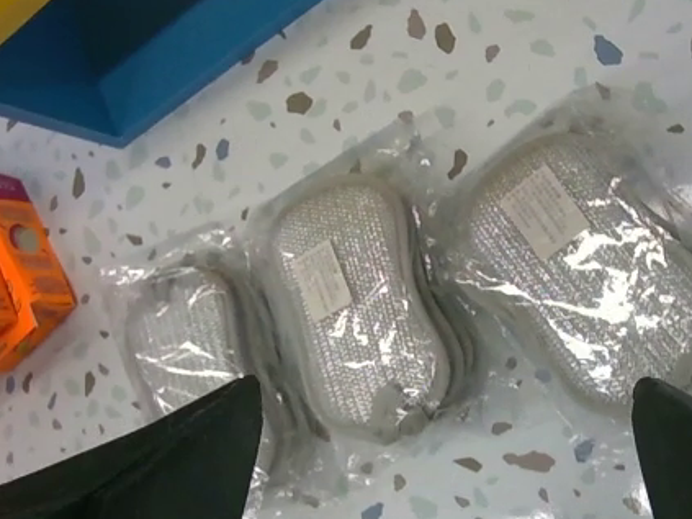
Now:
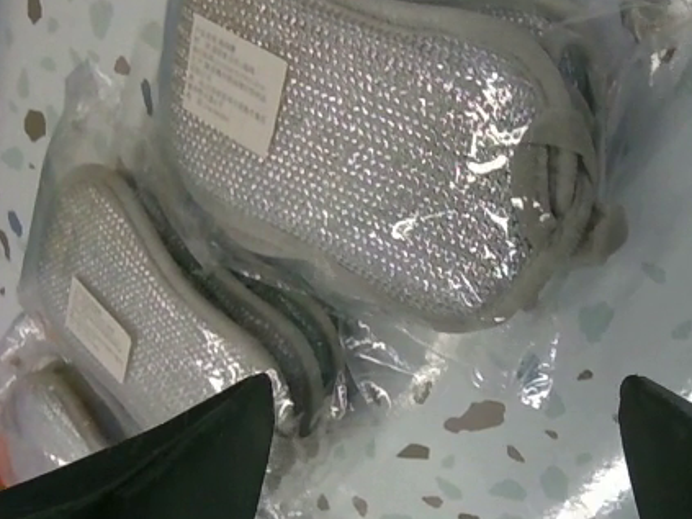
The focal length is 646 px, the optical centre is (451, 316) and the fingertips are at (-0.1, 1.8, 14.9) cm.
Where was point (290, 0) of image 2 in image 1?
[610, 196]
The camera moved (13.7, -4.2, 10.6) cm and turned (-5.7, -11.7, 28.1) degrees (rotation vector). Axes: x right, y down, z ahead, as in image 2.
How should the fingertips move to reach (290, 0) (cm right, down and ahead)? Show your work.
In image 1: (610, 196)
Lens distortion: small
Corrected for the turn = (610, 196) rotated by (5.7, 11.7, -28.1) degrees = (659, 19)
Disparity in x = 659 - 290 = 369 px
Pixels from centre = 659 - 451 = 208 px
Depth = (focal length × move right - pixels from centre × move ahead) / disparity = (646 × 13.7 - 208 × 10.6) / 369 = (8850.2 - 2204.8) / 369 = 6645.4 / 369 = 18.0 cm
Right of the camera = (x - centre x) × depth / focal length = (290 - 451) × 18.0 / 646 = -4.5 cm
Down from the camera = (y - centre y) × depth / focal length = (0 - 316) × 18.0 / 646 = -8.8 cm
Offset = (right, down, depth) - fingertips = (-4.5, -8.8, 18.0) - (-0.1, 1.8, 14.9) = (-4.4, -10.6, 3.1) cm
Between the fingers? no
